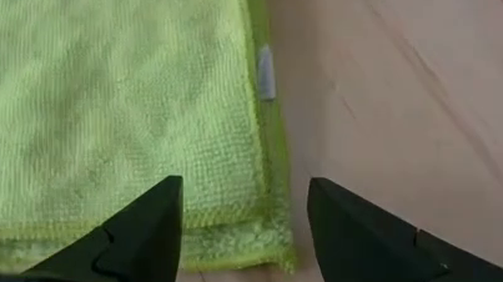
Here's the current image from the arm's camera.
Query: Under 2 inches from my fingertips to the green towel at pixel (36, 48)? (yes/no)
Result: no
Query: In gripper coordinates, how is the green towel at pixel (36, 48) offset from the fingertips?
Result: left 3.3 inches, up 1.2 inches, forward 2.8 inches
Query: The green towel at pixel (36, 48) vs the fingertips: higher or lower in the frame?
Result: higher
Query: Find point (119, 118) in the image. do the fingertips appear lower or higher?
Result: lower
